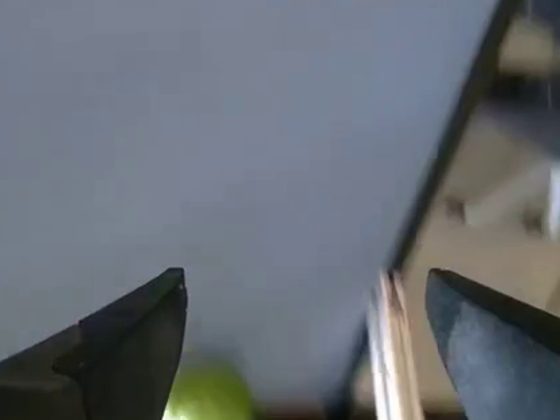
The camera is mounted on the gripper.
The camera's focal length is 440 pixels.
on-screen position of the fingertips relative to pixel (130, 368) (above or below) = above
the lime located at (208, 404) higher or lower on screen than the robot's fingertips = lower
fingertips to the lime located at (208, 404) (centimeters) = 17
